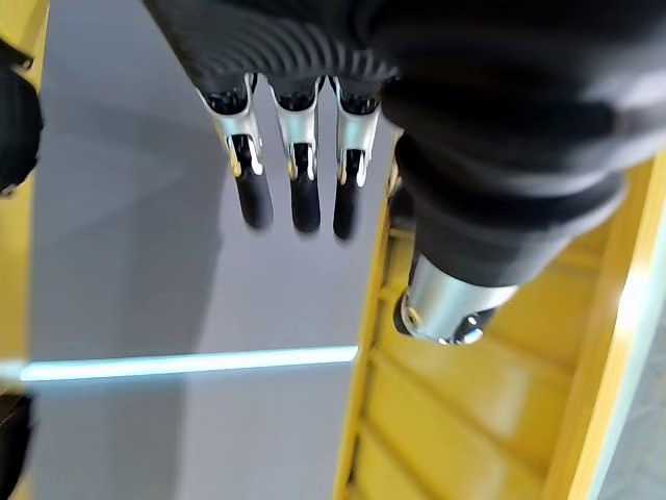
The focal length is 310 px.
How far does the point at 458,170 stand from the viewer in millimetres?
73

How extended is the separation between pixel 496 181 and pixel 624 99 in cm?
2.3

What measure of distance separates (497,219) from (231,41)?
0.08 metres

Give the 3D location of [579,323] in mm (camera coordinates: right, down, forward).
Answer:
(171, 47, 226)

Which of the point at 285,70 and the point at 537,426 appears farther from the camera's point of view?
the point at 537,426

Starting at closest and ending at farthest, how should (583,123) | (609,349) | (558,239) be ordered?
(583,123) → (558,239) → (609,349)

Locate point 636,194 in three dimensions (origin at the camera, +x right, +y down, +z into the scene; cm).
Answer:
(19.2, -4.2, 20.4)

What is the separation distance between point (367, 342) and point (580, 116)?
0.33 metres

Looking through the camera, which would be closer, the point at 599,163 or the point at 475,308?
the point at 599,163

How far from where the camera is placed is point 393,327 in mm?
335

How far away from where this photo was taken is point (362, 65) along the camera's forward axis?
0.07 meters

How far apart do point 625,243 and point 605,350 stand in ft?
0.24

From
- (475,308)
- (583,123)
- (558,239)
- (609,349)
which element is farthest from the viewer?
(609,349)

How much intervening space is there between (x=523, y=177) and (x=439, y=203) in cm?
2.3

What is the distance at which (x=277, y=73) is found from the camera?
83 millimetres

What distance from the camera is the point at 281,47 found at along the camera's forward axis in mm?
71

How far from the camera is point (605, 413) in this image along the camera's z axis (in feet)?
0.72

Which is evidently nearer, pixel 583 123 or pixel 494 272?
pixel 583 123

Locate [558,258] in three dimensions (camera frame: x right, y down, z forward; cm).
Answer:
(16.4, 0.0, 23.8)

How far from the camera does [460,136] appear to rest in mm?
64

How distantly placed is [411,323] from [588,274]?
15.2 cm

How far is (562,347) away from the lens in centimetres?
23.2

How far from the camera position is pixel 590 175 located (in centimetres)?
6.4
